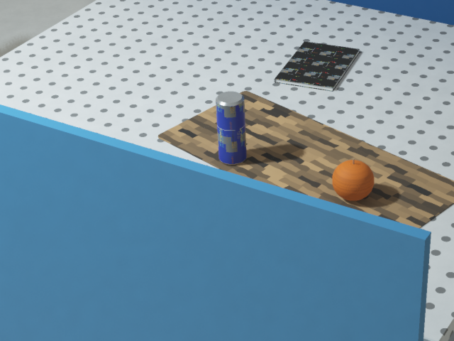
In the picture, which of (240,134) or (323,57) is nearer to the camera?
(240,134)

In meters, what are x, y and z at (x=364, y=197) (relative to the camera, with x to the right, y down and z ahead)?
(0.244, 0.047, 1.887)

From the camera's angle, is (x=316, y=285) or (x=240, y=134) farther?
(x=240, y=134)

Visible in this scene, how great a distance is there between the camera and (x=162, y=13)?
103.58 inches

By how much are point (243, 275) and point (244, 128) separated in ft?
1.58

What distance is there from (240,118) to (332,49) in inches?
20.11

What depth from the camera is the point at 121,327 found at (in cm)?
179.3

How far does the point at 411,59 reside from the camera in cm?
236.2

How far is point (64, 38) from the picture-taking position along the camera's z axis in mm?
2535

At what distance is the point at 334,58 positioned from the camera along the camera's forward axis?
2361 millimetres

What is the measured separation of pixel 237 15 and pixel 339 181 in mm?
848

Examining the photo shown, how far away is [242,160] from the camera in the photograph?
6.623ft

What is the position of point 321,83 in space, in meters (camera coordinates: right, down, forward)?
(0.201, -0.184, 2.265)

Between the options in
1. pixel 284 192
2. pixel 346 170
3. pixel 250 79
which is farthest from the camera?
pixel 250 79

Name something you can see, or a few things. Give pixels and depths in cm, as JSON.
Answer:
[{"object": "book", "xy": [317, 66], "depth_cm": 233.3}]

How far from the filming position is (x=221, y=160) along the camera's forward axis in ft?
6.63

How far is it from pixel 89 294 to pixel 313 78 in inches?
29.89

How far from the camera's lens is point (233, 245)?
1.55 meters
